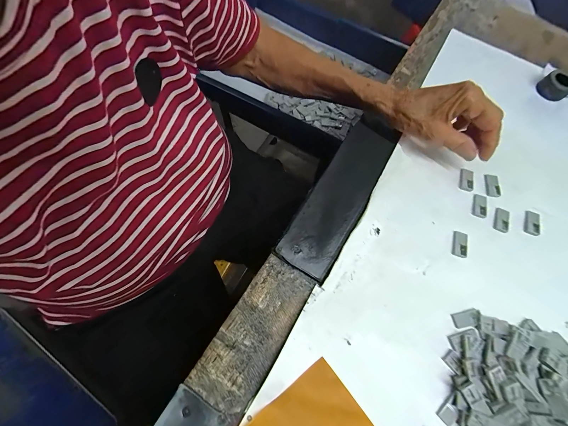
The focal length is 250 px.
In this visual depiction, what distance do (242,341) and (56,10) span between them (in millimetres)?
265

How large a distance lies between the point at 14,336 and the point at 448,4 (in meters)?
1.31

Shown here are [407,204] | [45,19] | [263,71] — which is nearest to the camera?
[45,19]

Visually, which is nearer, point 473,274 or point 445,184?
point 473,274

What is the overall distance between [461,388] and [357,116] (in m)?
0.46

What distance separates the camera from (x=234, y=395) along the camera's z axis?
22.4 centimetres

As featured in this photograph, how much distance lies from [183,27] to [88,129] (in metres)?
0.13

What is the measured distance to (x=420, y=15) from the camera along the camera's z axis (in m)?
0.68

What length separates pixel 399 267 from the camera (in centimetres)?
26.6

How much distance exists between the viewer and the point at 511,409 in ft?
0.70

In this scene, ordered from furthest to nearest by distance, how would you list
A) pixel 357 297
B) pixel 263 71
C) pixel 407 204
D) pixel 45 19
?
pixel 263 71
pixel 407 204
pixel 357 297
pixel 45 19

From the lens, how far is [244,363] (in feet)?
0.76

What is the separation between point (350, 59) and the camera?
2.036 feet

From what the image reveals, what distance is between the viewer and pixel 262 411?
0.704ft

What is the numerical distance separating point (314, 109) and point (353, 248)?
0.35 meters

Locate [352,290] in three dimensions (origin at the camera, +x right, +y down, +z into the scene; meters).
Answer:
(0.070, 0.079, 0.257)

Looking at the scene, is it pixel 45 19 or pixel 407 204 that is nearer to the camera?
pixel 45 19

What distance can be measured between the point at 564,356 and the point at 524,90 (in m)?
0.36

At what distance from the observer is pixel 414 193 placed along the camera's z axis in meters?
0.29

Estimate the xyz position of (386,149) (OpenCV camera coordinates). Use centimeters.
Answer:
(12.2, -7.6, 30.0)

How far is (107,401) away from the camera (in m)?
0.67

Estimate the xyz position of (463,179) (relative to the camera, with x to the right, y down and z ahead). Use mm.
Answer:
(216, -40, 303)

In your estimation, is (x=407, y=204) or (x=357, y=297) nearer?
(x=357, y=297)
